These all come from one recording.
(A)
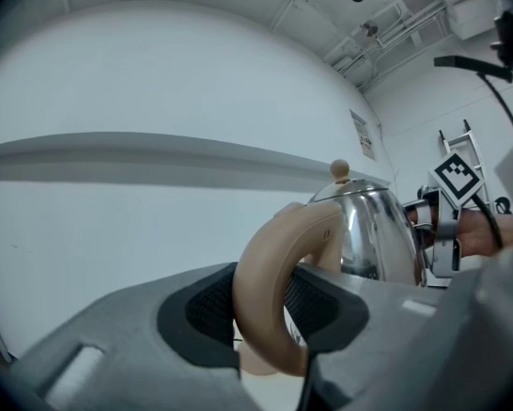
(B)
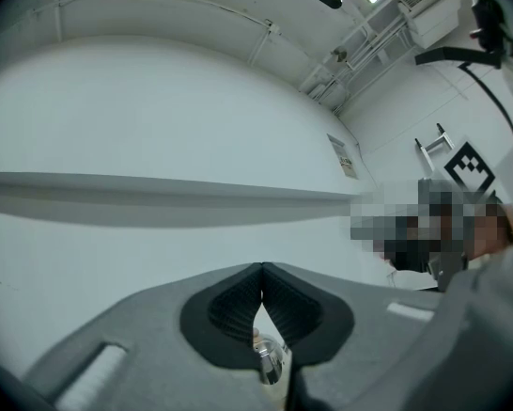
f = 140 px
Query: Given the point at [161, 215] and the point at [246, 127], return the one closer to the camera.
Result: The point at [161, 215].
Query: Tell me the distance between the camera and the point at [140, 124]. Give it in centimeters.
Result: 45.0 cm.
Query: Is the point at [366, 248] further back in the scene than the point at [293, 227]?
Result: Yep.
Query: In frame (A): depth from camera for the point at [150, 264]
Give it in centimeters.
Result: 47.4 cm.
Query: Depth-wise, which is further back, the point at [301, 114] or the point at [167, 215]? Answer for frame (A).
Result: The point at [301, 114].
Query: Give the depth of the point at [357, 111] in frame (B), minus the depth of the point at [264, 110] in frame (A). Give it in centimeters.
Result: 112.1 cm.
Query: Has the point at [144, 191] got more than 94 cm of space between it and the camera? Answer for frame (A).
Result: Nope.
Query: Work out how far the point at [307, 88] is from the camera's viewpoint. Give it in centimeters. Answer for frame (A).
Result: 83.7 cm.
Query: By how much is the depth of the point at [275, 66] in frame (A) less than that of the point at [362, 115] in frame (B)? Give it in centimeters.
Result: 96.8 cm.
